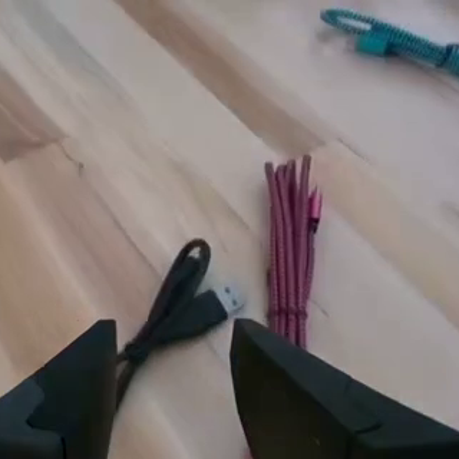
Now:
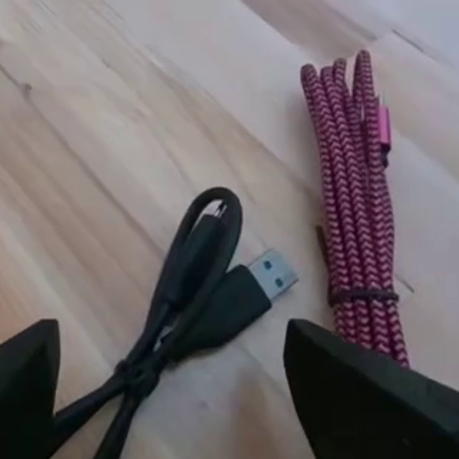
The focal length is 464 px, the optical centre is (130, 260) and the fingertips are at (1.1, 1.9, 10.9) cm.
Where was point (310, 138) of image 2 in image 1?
[267, 209]
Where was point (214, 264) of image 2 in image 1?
[190, 286]
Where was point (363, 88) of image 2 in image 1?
[304, 179]
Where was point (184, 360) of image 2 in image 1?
[167, 344]
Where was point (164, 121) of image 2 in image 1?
[172, 194]
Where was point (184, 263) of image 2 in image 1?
[172, 285]
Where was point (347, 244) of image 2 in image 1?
[281, 280]
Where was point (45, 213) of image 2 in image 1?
[88, 249]
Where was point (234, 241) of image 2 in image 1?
[204, 272]
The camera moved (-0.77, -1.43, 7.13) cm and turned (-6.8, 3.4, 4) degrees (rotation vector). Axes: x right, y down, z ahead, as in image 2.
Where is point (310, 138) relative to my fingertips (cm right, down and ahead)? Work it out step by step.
Same point in image 1: (267, 209)
Lens distortion: small
Without the rotation = (267, 209) rotated by (6.8, -3.4, -4) degrees = (234, 145)
Shift in x = 234 − 310 = -76 px
Pixels from centre = 234 − 130 = 104 px
Depth = (focal length × move right − pixels from centre × move ahead) ÷ shift = (464 × (-0.77) − 104 × 7.13) ÷ (-76) = (-357.28 − 741.52) ÷ (-76) = -1098.8 ÷ (-76) = 14.5 cm
Right of the camera = (x − centre x) × depth ÷ focal length = (310 − 130) × 14.5 ÷ 464 = 5.6 cm
Down from the camera = (y − centre y) × depth ÷ focal length = (138 − 260) × 14.5 ÷ 464 = -3.8 cm
From the fingertips = (right, down, depth) − fingertips = (5.6, -3.8, 14.5) − (1.1, 1.9, 10.9) = (4.5, -5.7, 3.6) cm
Between the fingers? no
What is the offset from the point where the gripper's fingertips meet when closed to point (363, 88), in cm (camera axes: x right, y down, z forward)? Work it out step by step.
Same point in image 1: (304, 179)
Lens distortion: small
Without the rotation = (304, 179) rotated by (6.8, -3.4, -4) degrees = (270, 112)
Shift in x = 270 − 363 = -93 px
Pixels from centre = 270 − 130 = 140 px
Depth = (focal length × move right − pixels from centre × move ahead) ÷ shift = (464 × (-0.77) − 140 × 7.13) ÷ (-93) = (-357.28 − 998.2) ÷ (-93) = -1355.48 ÷ (-93) = 14.6 cm
Right of the camera = (x − centre x) × depth ÷ focal length = (363 − 130) × 14.6 ÷ 464 = 7.3 cm
Down from the camera = (y − centre y) × depth ÷ focal length = (88 − 260) × 14.6 ÷ 464 = -5.4 cm
From the fingertips = (right, down, depth) − fingertips = (7.3, -5.4, 14.6) − (1.1, 1.9, 10.9) = (6.2, -7.3, 3.7) cm
Between the fingers? no
